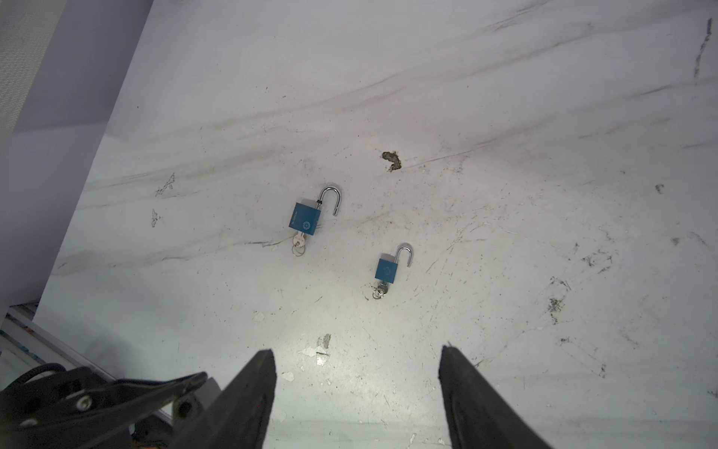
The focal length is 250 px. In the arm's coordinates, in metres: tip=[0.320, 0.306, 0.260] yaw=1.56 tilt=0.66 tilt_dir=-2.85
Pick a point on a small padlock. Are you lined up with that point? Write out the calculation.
Small padlock: pixel (387, 267)
Where the gripper would land if it went straight down: (395, 289)
Gap right in the picture ≈ -0.008 m
Gap up in the picture ≈ 0.027 m
Picture right, in the arm's axes = (cos(yaw), sin(yaw)) = (cos(1.56), sin(1.56)) = (0.011, 1.000)
Picture up, in the arm's axes = (-sin(yaw), cos(yaw)) = (-1.000, 0.011)
Move = gap right × picture right + gap up × picture up = -0.008 × (0.011, 1.000) + 0.027 × (-1.000, 0.011) = (-0.027, -0.008) m
Goal = tip + move = (0.320, 0.306) + (-0.027, -0.008) = (0.293, 0.298) m
Distance to move = √((-0.027)² + (-0.008)²) = 0.028 m
Lined up (within 0.02 m)? 0.028 ≥ 0.02, so no
